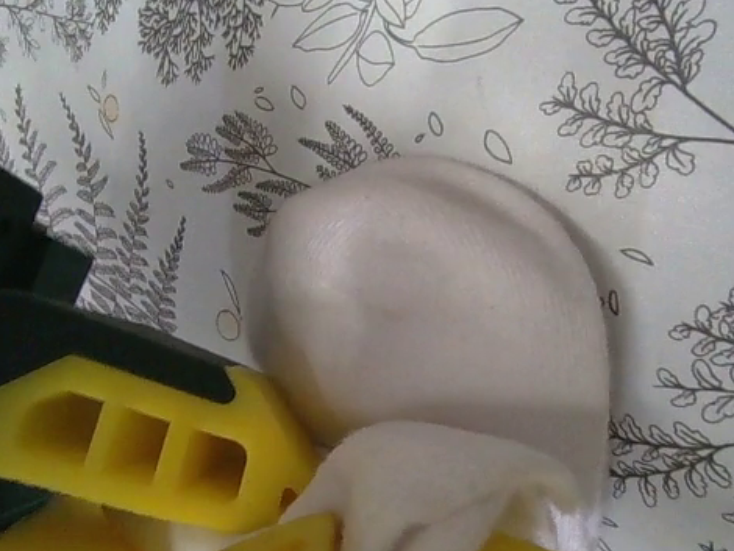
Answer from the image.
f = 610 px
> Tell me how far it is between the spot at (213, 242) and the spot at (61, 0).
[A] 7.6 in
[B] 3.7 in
[B]
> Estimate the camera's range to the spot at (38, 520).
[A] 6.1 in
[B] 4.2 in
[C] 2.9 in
[B]
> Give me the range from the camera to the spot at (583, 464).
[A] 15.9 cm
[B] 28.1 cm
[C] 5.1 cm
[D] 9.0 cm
[D]
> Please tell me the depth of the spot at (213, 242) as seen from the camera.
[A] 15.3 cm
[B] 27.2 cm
[A]
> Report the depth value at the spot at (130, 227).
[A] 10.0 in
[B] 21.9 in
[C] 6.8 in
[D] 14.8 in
[C]
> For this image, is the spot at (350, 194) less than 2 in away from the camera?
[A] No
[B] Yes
[A]
